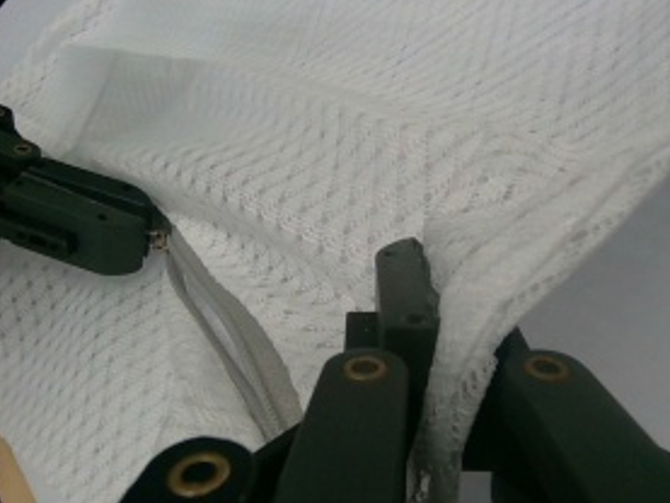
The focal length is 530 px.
Prompt: Depth of the surface at column 494, row 97 from the viewer?
A: 22 in
B: 6 in
C: 3 in
D: 12 in
Response: B

Prompt: Depth to the surface at column 260, row 429, please.
A: 1 in
B: 5 in
C: 3 in
Response: B

Prompt: Is the surface at column 443, row 482 further away from the camera than the surface at column 151, row 327?
A: Yes
B: No
Response: B

Prompt: camera to the surface at column 44, row 131 distance pls
A: 6 in
B: 25 in
C: 12 in
Response: C

Prompt: distance the surface at column 443, row 482 and the surface at column 44, row 131
A: 20 in
B: 12 in
C: 33 in
Response: B

Prompt: Along the viewing direction, how far away is the surface at column 632, row 453?
A: 1 in
B: 2 in
C: 9 in
D: 4 in
Response: B

